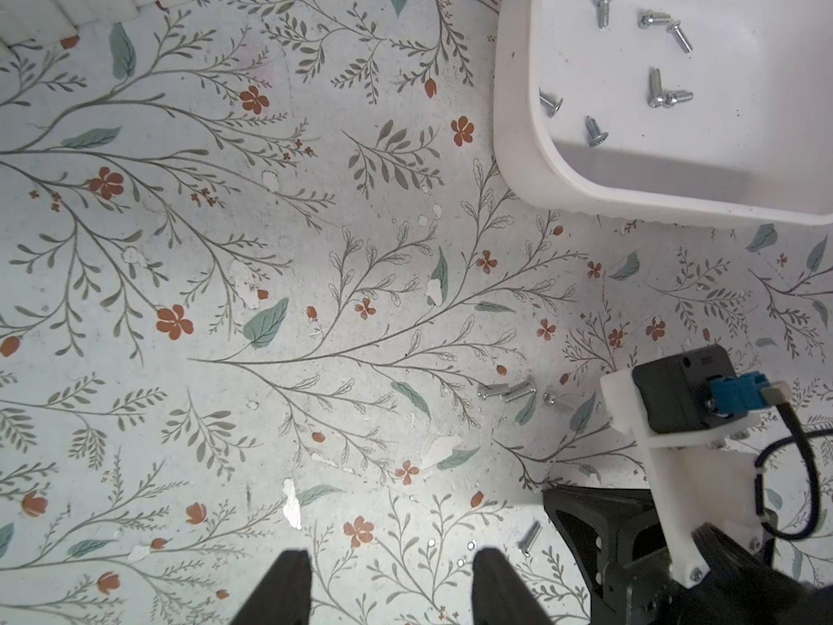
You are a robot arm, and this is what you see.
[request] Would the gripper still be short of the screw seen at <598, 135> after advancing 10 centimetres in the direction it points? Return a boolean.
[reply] true
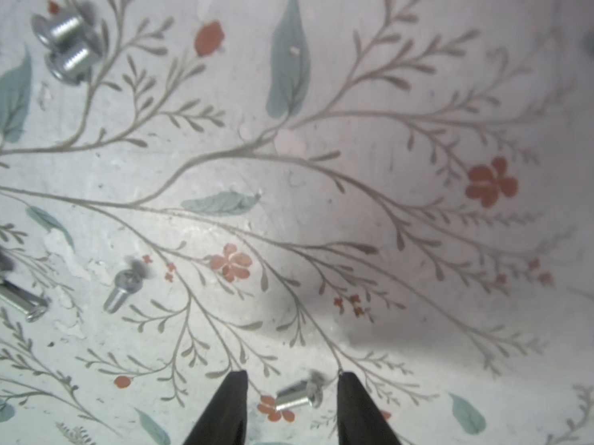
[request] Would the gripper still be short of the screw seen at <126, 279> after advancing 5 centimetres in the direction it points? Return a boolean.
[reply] false
